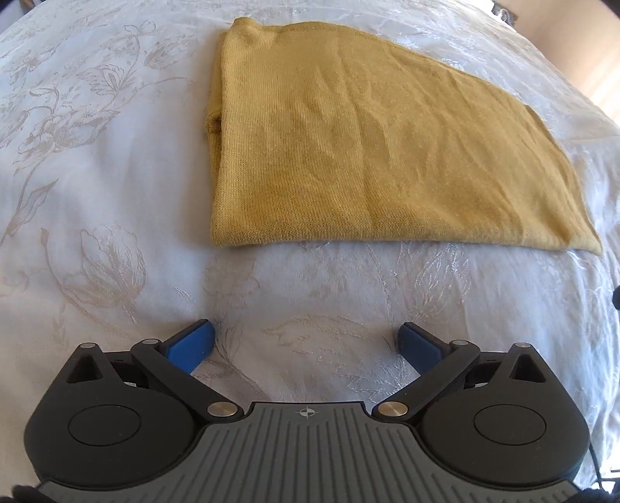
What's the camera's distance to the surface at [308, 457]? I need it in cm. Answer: 4.8 centimetres from the camera.
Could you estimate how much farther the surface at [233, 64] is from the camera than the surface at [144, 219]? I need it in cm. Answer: Approximately 5.3 centimetres.
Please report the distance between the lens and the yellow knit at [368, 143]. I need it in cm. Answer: Close to 15.1 centimetres.
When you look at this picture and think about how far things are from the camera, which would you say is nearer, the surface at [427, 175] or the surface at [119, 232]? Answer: the surface at [119, 232]
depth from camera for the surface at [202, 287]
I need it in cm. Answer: 10.9 centimetres, roughly.
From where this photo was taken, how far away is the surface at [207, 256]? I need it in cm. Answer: Estimated at 11.4 centimetres.
